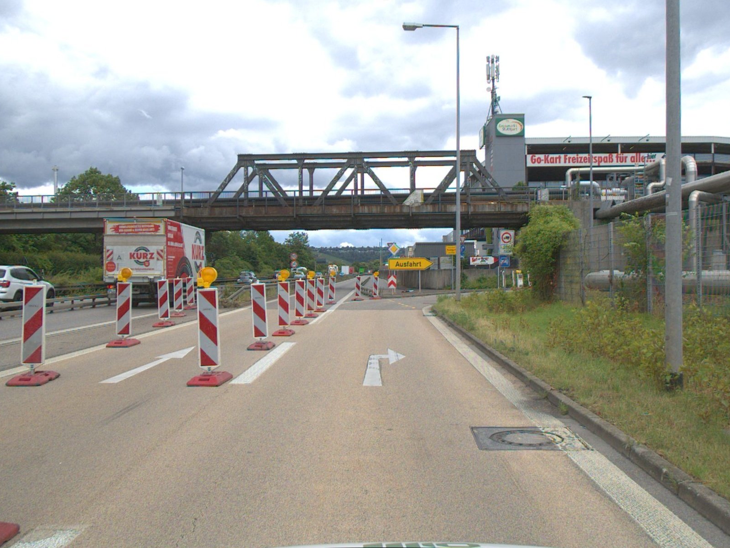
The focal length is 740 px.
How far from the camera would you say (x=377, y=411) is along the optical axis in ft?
27.2

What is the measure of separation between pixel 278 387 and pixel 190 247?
2524cm

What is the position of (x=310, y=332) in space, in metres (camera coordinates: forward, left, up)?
(18.93, 1.40, -1.44)

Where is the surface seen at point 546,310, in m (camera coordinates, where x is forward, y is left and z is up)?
(24.39, -6.05, -1.16)

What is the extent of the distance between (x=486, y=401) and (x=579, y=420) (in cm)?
146

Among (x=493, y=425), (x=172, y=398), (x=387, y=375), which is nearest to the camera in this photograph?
(x=493, y=425)

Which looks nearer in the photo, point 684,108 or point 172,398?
point 684,108

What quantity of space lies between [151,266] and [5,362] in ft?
56.5

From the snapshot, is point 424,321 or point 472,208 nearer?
point 424,321

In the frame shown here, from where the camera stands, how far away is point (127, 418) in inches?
308

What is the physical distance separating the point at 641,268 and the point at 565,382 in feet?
36.9

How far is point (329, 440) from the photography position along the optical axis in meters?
6.87

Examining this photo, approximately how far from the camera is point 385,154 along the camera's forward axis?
65.7m

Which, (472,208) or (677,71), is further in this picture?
(472,208)

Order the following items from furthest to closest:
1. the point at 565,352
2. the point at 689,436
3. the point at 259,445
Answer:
the point at 565,352 > the point at 259,445 > the point at 689,436

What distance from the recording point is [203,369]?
11.8 meters

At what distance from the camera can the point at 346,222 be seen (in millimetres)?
66014

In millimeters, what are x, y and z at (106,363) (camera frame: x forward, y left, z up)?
(12486, 4340, -1428)

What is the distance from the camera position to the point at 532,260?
30348mm

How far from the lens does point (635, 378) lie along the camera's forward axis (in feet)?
31.0

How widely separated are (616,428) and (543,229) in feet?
70.0

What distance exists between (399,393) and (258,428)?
2.70m

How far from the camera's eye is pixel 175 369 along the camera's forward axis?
38.4 ft
